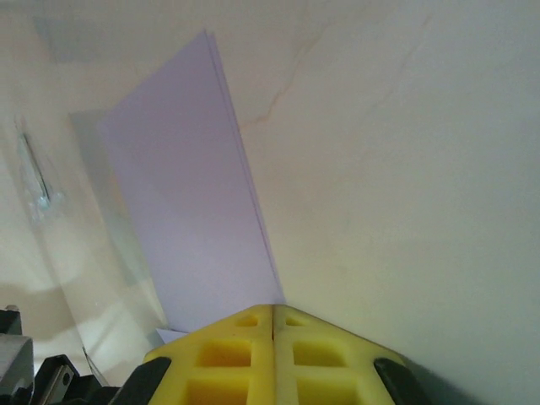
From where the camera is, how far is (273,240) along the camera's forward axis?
8.6cm

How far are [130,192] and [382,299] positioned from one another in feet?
0.43

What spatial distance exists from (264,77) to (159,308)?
15.5 centimetres

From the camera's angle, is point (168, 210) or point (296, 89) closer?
point (296, 89)

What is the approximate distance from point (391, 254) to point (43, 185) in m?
0.43

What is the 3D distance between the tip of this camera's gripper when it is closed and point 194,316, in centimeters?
6.4

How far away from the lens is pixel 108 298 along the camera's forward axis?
0.29 m

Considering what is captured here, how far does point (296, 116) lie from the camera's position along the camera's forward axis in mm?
68

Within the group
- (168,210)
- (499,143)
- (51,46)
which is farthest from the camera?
(51,46)

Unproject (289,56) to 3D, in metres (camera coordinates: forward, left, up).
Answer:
(0.064, -0.004, 0.028)

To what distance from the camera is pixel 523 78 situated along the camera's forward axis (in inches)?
1.55

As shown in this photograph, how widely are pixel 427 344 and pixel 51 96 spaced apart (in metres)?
0.27

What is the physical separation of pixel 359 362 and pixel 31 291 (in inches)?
30.65

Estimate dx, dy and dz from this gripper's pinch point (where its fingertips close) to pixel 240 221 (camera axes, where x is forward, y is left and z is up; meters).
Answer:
(0.001, 0.009, 0.028)

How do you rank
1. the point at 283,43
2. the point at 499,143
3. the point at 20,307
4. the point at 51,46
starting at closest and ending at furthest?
the point at 499,143
the point at 283,43
the point at 51,46
the point at 20,307

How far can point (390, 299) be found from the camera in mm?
64

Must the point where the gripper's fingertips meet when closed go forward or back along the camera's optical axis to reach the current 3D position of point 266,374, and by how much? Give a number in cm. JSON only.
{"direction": "back", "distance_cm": 3.5}

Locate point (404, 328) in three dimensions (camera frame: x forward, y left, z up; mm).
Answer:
(63, -26, -24)

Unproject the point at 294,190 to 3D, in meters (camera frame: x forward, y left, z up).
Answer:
(0.075, -0.006, 0.003)

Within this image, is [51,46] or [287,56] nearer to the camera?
[287,56]

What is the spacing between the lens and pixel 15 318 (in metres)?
0.13

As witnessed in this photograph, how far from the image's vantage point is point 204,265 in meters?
0.12

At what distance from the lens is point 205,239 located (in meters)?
0.12

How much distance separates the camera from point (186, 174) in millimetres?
109

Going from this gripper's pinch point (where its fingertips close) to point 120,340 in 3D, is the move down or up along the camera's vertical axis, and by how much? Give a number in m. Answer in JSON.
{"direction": "down", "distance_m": 0.100}

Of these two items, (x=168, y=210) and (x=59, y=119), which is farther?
(x=59, y=119)

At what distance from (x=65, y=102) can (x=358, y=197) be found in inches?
8.21
